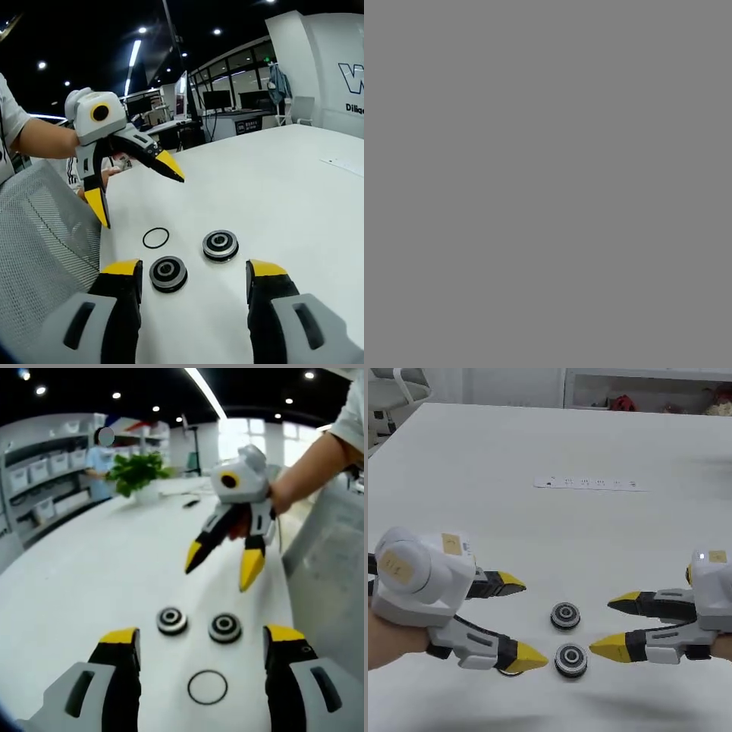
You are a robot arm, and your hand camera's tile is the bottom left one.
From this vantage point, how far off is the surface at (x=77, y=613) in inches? around 9.4 inches
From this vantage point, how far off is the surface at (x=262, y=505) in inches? around 7.9 inches
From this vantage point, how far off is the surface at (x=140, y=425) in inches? around 110.4 inches
